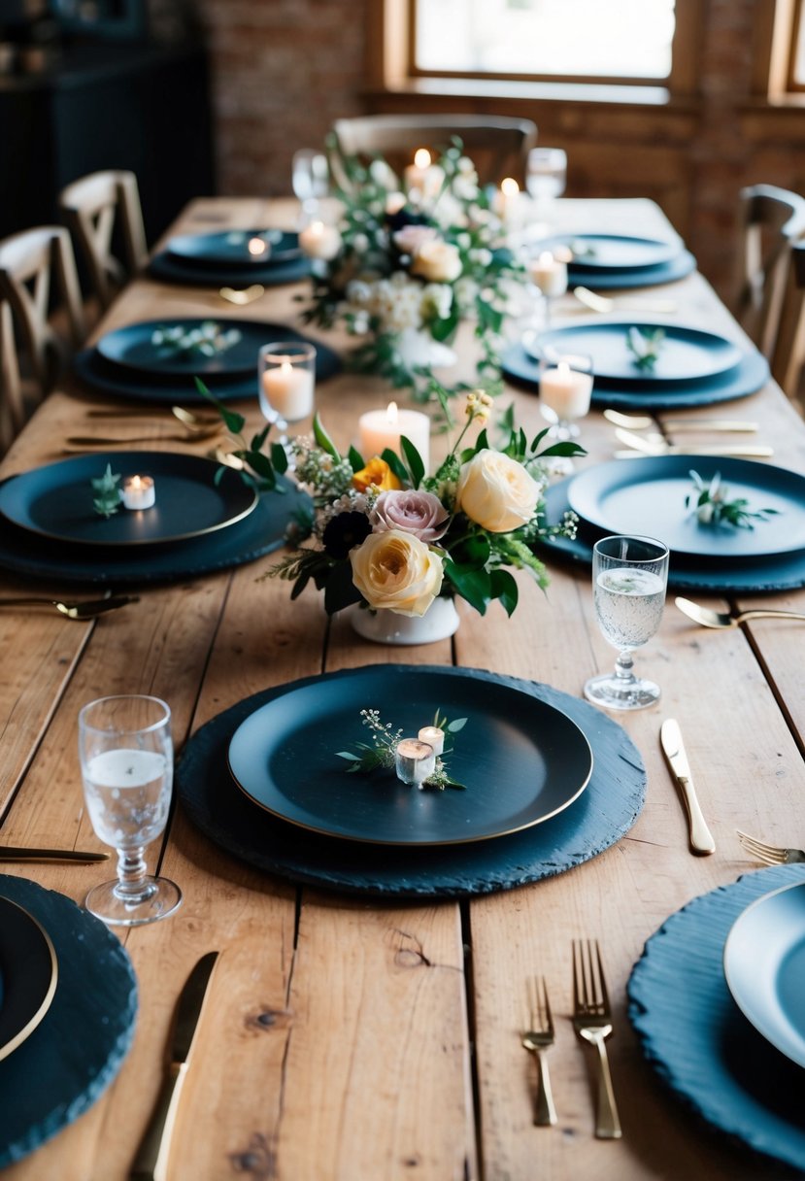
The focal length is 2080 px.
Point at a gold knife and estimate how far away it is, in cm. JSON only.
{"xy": [686, 787], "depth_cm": 160.2}
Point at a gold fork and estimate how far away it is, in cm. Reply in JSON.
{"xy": [594, 1027], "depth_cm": 135.7}
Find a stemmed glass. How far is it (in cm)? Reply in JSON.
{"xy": [127, 801], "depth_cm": 144.0}
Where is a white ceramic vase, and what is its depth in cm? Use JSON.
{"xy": [406, 624], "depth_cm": 183.4}
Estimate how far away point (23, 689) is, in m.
1.767
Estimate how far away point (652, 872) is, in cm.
150.7
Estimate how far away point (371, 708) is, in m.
1.675
